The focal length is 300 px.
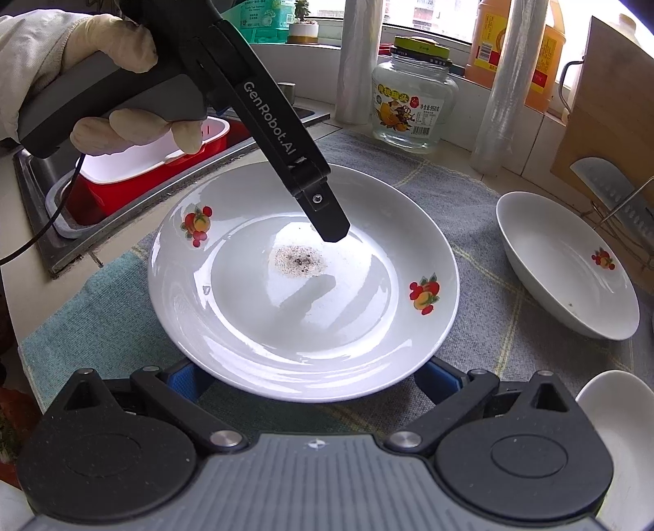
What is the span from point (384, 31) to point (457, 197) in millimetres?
419

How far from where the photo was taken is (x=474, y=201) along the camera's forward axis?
0.277 metres

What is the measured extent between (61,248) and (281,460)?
27.2cm

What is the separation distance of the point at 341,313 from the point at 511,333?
12.5 cm

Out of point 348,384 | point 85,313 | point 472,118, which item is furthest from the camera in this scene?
point 472,118

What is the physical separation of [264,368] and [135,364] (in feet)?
0.275

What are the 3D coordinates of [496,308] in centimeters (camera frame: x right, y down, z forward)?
(12.8, 2.0, 19.1)

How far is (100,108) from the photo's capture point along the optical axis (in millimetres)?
111

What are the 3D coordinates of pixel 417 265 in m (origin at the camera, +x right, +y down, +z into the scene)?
(0.056, -0.008, 0.165)

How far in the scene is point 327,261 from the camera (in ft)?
0.581

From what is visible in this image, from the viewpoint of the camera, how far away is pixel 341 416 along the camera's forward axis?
138 mm

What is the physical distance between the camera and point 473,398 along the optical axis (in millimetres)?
70

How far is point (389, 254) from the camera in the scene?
18.1 cm

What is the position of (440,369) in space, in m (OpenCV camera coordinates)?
(0.047, 0.034, 0.106)

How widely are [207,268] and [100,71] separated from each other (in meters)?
0.129

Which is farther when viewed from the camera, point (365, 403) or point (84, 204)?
point (84, 204)

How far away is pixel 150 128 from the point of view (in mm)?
128

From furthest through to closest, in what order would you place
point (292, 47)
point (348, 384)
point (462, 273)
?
1. point (292, 47)
2. point (462, 273)
3. point (348, 384)

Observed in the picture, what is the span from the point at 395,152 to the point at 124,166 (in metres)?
0.399

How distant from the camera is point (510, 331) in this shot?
0.178m

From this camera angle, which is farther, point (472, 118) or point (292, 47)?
point (292, 47)

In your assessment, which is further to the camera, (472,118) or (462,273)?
(472,118)

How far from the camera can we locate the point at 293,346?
5.57 inches
